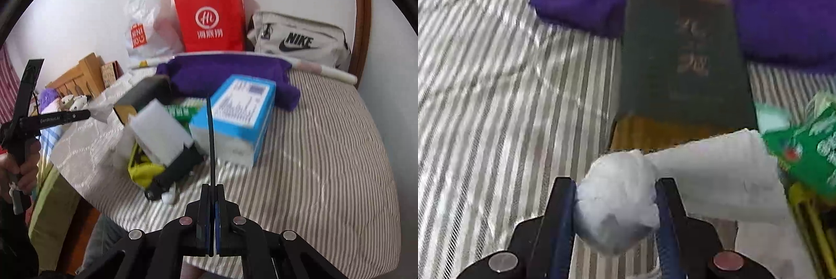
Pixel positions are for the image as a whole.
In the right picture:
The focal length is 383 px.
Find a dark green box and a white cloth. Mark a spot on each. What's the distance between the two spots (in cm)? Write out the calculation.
Dark green box: pixel (678, 65), depth ~ 20.9 cm
White cloth: pixel (700, 176), depth ~ 13.4 cm
Gap across the image ~ 4.6 cm
Depth gap = 20.9 - 13.4 = 7.5 cm
Distance = sqrt(gap across the image**2 + depth gap**2) = sqrt(4.6**2 + 7.5**2) = 8.8 cm
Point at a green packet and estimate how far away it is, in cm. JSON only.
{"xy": [820, 149], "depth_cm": 20.4}
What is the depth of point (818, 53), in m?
0.302
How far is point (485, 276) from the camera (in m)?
0.070
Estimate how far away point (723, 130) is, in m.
0.188
